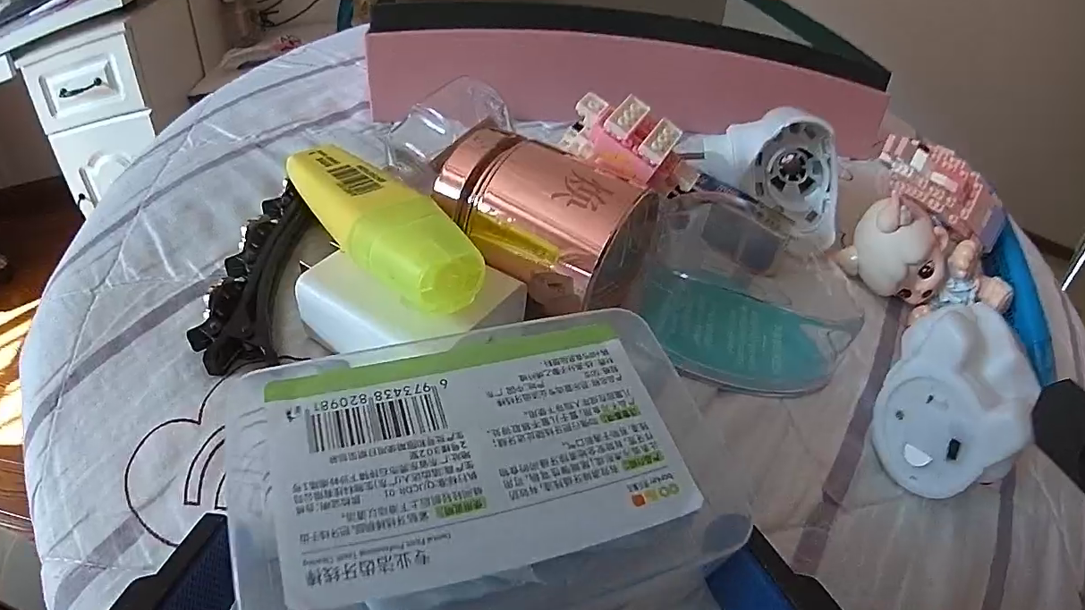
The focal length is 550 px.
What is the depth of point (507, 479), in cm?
8.9
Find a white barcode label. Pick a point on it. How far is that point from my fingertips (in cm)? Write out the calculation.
Where the fingertips would meet: at (469, 503), depth ≈ 13.1 cm
White barcode label: at (370, 421), depth ≈ 9.4 cm
Ahead = object depth − fingertip depth = 9.4 − 13.1 = -3.7 cm
Right of the fingertips ≈ -1.7 cm
Down from the fingertips ≈ -2.4 cm
Total distance = √(ahead² + right² + down²) = √((-3.7)² + (-1.7)² + (-2.4)²) = 4.7 cm
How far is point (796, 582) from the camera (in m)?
0.077
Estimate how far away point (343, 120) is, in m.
0.240
